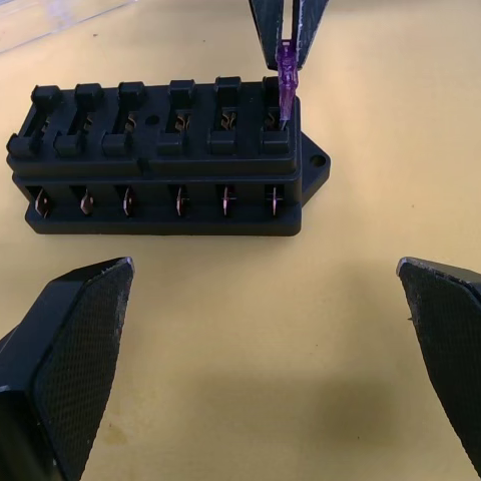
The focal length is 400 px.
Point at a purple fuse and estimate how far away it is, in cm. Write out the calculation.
Pixel: (286, 54)
Edge pixels: (286, 40), (289, 118)
Apparent size = sqrt((289 - 286)^2 + (118 - 40)^2) = 78 px
Real size ≈ 2.0 cm
Distance = focal length * real size / apparent size = 400 * 2.0 / 78 = 10.3 cm
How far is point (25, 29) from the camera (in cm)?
20.6
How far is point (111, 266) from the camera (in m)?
0.089
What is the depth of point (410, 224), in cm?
12.8
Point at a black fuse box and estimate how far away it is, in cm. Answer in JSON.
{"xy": [179, 157], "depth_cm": 11.5}
